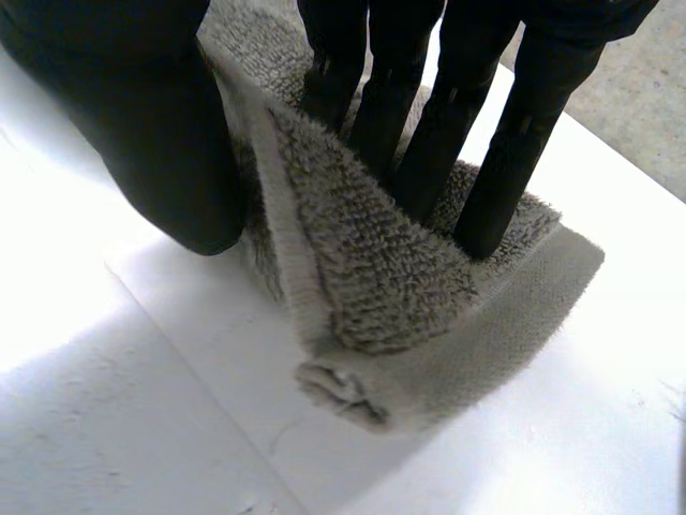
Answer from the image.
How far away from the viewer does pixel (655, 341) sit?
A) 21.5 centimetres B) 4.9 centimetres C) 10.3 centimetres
A
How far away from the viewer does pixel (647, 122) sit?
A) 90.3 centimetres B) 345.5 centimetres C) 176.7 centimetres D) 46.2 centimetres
D
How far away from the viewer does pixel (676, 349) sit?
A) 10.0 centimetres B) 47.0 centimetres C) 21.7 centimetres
C
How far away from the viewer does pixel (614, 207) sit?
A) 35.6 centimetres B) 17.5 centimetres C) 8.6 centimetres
A
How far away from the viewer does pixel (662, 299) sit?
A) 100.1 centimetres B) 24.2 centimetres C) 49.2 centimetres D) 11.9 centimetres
B
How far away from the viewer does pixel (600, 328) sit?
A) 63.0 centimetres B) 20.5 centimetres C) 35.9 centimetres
B
